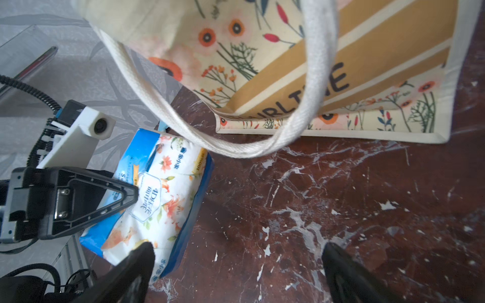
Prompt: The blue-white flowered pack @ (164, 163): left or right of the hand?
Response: left

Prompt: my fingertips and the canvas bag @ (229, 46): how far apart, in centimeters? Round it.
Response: 14 centimeters

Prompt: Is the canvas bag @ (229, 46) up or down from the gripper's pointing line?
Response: up

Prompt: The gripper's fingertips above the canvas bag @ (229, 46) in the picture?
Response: no

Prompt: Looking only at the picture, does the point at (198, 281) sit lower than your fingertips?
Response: yes

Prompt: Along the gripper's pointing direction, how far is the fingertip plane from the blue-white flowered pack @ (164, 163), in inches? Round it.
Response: 4 inches

